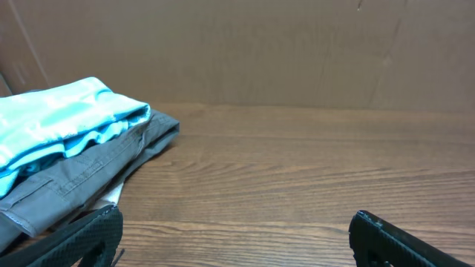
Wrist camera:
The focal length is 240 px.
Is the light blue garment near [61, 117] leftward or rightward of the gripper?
left

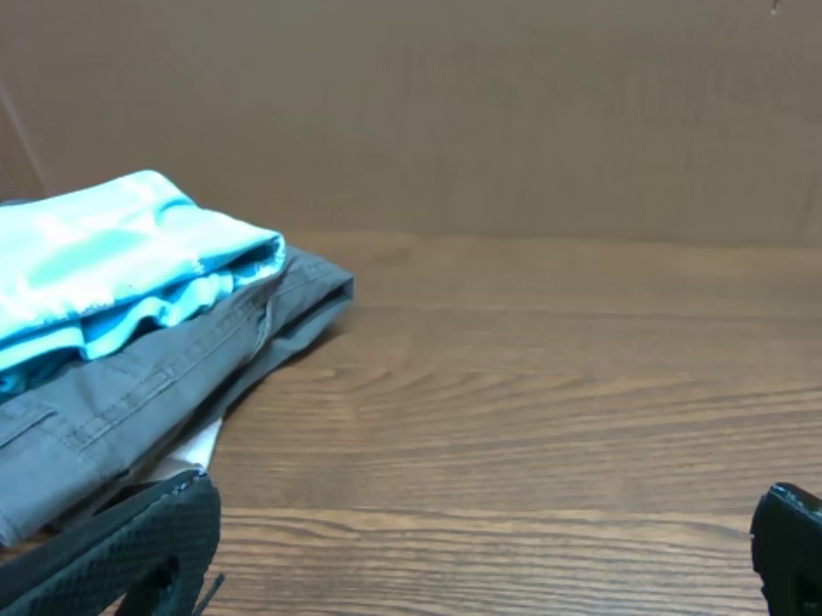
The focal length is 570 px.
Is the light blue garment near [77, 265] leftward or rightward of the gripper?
left

